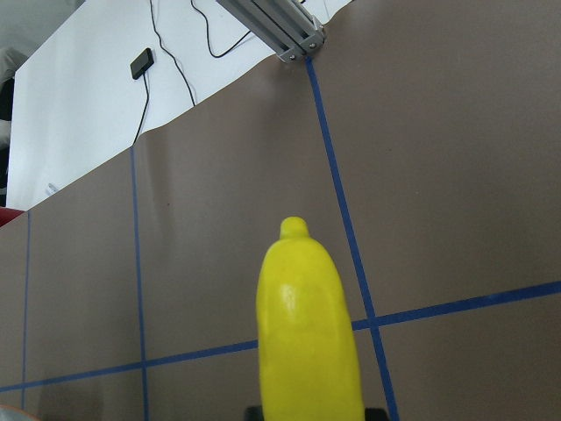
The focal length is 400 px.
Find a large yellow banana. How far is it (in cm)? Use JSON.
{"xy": [308, 361], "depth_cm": 13.3}
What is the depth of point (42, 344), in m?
0.839
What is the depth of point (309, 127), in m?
0.547
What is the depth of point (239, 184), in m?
0.601
